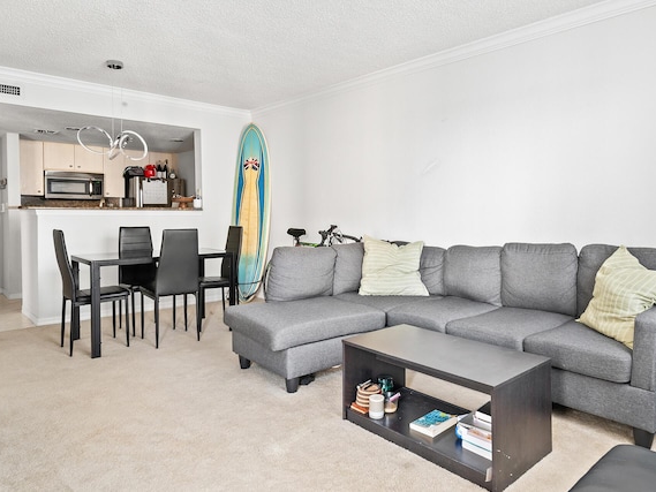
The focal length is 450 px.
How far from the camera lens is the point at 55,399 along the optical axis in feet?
9.01

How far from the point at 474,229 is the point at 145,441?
2.76m

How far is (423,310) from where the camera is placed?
3.02 meters

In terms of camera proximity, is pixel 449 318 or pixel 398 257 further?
pixel 398 257

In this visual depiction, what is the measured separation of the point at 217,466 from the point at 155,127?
4.57m

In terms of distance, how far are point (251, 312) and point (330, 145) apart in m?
2.50

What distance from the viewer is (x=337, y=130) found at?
4.84 meters

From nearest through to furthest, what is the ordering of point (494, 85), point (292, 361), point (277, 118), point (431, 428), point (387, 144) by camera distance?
1. point (431, 428)
2. point (292, 361)
3. point (494, 85)
4. point (387, 144)
5. point (277, 118)

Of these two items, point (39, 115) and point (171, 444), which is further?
point (39, 115)

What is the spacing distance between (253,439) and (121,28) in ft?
9.86

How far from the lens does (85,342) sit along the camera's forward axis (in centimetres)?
395

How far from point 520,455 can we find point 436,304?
4.54 ft

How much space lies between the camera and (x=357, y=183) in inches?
183

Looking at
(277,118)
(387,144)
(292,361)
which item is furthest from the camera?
(277,118)

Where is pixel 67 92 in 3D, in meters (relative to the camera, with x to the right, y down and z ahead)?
(-2.66, -1.57, 4.67)

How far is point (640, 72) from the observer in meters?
2.75

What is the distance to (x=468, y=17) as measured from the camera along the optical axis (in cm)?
312

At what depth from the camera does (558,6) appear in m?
2.91

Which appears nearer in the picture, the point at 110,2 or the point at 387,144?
the point at 110,2

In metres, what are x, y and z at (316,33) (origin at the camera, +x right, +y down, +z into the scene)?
(-0.09, -1.61, 3.43)

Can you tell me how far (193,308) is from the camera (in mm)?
5291

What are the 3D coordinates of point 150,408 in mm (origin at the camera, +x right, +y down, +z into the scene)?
(-1009, 926, 2593)

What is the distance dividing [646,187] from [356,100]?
9.04 feet
